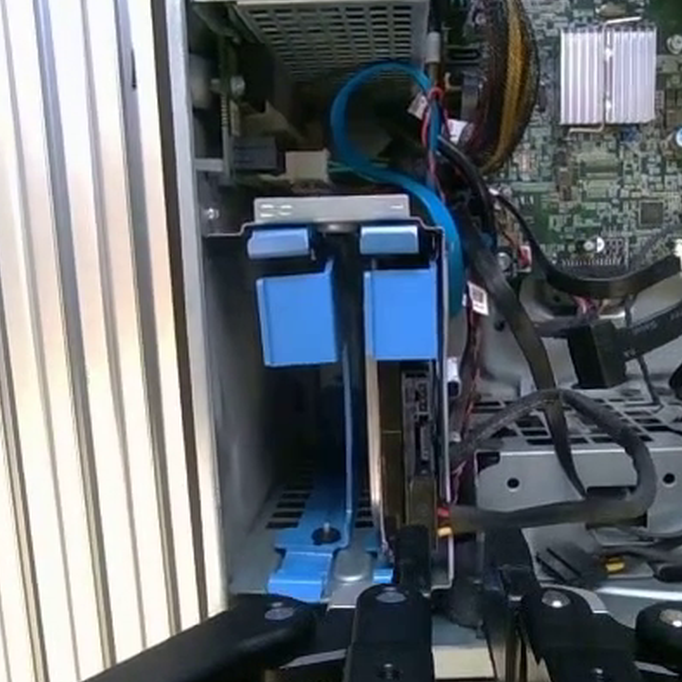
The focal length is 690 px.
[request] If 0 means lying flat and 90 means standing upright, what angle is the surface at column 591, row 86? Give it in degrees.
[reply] 3
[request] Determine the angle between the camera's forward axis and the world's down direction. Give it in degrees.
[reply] 11
